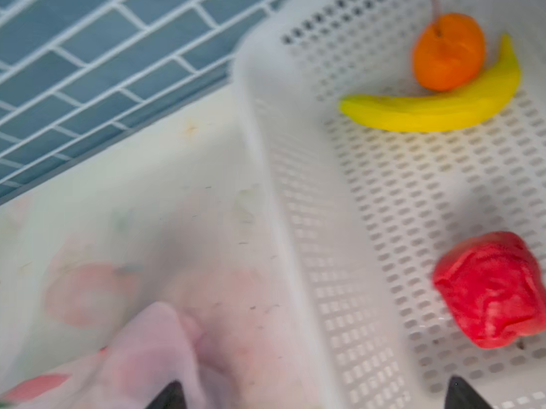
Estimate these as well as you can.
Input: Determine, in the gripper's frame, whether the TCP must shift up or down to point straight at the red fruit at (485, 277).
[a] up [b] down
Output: b
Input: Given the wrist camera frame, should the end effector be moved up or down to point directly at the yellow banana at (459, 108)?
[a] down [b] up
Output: b
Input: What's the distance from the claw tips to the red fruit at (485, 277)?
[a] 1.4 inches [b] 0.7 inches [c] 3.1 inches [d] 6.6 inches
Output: d
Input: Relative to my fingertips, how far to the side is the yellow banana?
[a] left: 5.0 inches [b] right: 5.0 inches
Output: b
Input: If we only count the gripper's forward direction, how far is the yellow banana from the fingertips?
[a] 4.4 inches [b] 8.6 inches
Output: b
